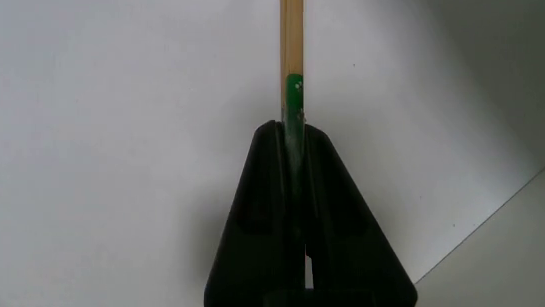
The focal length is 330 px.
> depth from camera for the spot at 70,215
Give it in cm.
Its depth is about 17.3cm.
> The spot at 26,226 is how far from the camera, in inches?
6.6in from the camera.
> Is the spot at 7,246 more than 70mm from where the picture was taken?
yes
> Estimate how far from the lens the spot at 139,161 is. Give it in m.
I'd estimate 0.181m.
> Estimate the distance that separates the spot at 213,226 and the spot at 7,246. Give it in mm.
Around 106mm, point to point.
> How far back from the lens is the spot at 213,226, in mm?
187mm from the camera.
